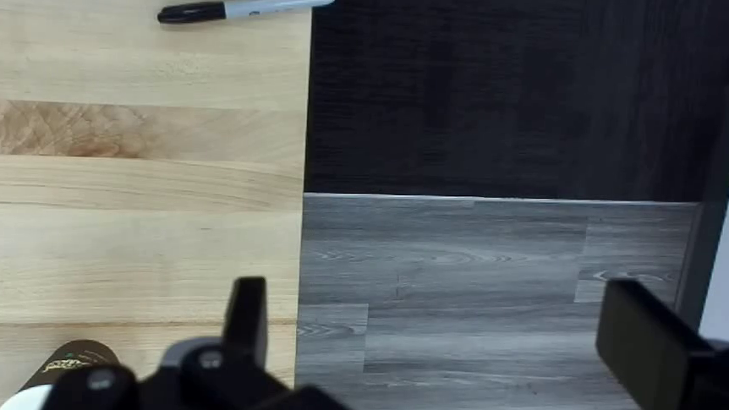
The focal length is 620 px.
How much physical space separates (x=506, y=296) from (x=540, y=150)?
383 mm

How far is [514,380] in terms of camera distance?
1.698 metres

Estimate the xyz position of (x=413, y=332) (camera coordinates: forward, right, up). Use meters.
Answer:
(1.596, 0.126, -0.330)

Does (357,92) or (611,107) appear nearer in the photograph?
(357,92)

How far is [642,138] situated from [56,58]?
1493 mm

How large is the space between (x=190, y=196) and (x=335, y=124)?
0.943 metres

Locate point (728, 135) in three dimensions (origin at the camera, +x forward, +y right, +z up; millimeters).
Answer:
(1674, 926, 174)

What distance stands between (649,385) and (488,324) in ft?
5.077

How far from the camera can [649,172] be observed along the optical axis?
1.660 meters

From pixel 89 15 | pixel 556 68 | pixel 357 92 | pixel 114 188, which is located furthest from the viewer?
pixel 556 68

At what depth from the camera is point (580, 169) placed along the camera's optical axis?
1.613 metres

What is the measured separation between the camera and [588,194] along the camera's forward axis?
1634 millimetres

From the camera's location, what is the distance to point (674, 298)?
1.751 metres

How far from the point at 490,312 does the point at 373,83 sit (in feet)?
2.188

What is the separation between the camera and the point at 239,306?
0.137 metres

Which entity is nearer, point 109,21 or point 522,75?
point 109,21

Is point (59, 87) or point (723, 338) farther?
point (723, 338)

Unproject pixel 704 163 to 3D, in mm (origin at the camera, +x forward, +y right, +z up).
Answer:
(1692, 880, 105)

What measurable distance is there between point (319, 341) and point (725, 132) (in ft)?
3.840

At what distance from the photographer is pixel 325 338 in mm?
1543

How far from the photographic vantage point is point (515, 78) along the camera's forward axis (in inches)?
59.70

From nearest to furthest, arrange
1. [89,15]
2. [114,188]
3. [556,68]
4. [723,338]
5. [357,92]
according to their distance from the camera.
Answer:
[89,15] < [114,188] < [357,92] < [556,68] < [723,338]

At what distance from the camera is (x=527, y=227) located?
1604mm
